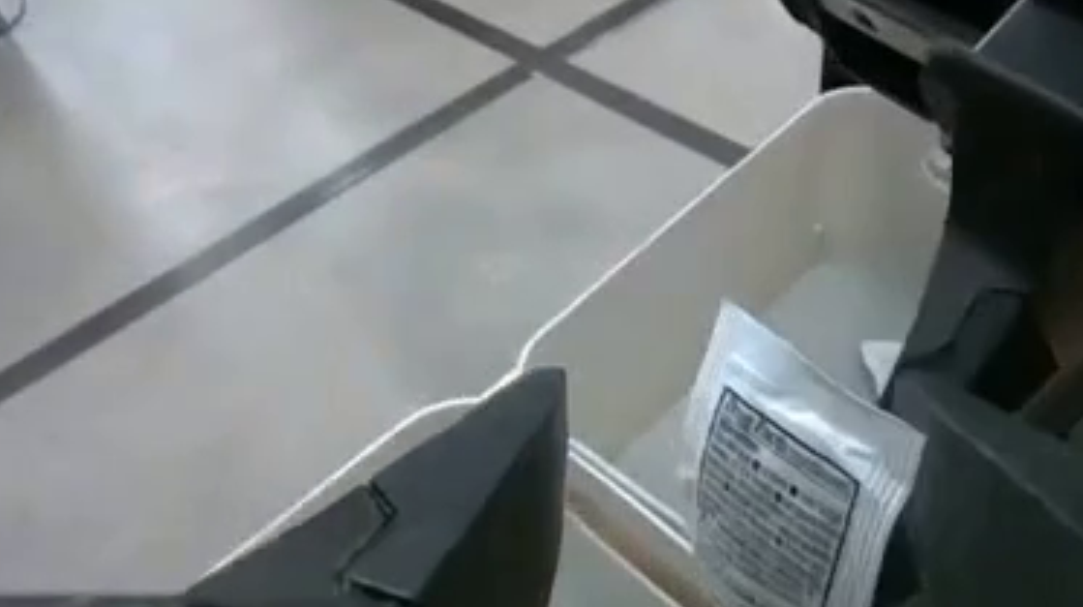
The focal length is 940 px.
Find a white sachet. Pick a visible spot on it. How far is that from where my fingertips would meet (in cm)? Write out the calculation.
Where the fingertips would meet: at (743, 430), depth ≈ 11.0 cm
White sachet: at (782, 498), depth ≈ 10.9 cm
Ahead = object depth - fingertip depth = 10.9 - 11.0 = -0.1 cm
Right of the fingertips ≈ 0.4 cm
Down from the fingertips ≈ 0.8 cm
Total distance = √(ahead² + right² + down²) = √((-0.1)² + 0.4² + 0.8²) = 0.9 cm
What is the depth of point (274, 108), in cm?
211.9
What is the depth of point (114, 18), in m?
2.486
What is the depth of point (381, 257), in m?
1.727
